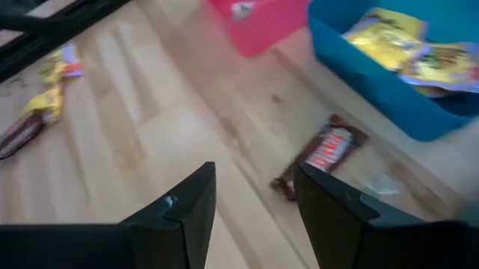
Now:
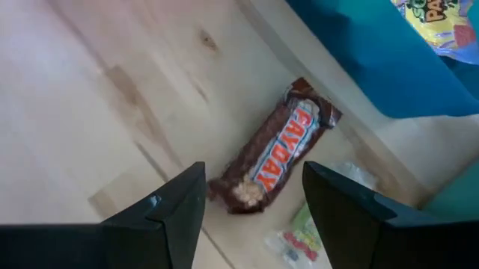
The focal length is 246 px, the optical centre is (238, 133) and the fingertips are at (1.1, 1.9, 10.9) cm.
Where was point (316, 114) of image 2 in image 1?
[349, 137]
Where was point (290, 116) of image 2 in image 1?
[326, 138]
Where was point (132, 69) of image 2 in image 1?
[233, 118]
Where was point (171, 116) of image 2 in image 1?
[254, 143]
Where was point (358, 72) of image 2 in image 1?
[385, 109]
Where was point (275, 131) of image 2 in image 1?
[314, 147]
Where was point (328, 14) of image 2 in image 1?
[353, 74]
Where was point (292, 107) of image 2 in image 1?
[328, 132]
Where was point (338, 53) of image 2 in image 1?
[367, 97]
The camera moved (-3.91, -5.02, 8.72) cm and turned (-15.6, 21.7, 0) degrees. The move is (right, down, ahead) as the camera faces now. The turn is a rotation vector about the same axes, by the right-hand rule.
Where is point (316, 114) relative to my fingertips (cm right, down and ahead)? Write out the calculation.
Match in image 1: (349, 137)
Lens distortion: small
Corrected for the turn = (349, 137) rotated by (15.6, -21.7, 0) degrees = (250, 71)
Disparity in x = 250 − 316 = -66 px
Pixels from centre = 250 − 238 = 12 px
Depth = (focal length × move right − pixels from centre × move ahead) / disparity = (246 × (-3.91) − 12 × 8.72) / (-66) = (-961.86 − 104.64) / (-66) = -1066.5 / (-66) = 16.2 cm
Right of the camera = (x − centre x) × depth / focal length = (316 − 238) × 16.2 / 246 = 5.1 cm
Down from the camera = (y − centre y) × depth / focal length = (114 − 133) × 16.2 / 246 = -1.3 cm
Offset = (right, down, depth) − fingertips = (5.1, -1.3, 16.2) − (1.1, 1.9, 10.9) = (4.0, -3.2, 5.3) cm
Between the fingers? no
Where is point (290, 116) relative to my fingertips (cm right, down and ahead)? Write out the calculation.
Match in image 1: (326, 138)
Lens distortion: small
Corrected for the turn = (326, 138) rotated by (15.6, -21.7, 0) degrees = (230, 71)
Disparity in x = 230 − 290 = -60 px
Pixels from centre = 230 − 238 = -8 px
Depth = (focal length × move right − pixels from centre × move ahead) / disparity = (246 × (-3.91) − (-8) × 8.72) / (-60) = (-961.86 − (-69.76)) / (-60) = -892.1 / (-60) = 14.9 cm
Right of the camera = (x − centre x) × depth / focal length = (290 − 238) × 14.9 / 246 = 3.1 cm
Down from the camera = (y − centre y) × depth / focal length = (116 − 133) × 14.9 / 246 = -1.0 cm
Offset = (right, down, depth) − fingertips = (3.1, -1.0, 14.9) − (1.1, 1.9, 10.9) = (2.0, -2.9, 4.0) cm
Between the fingers? no
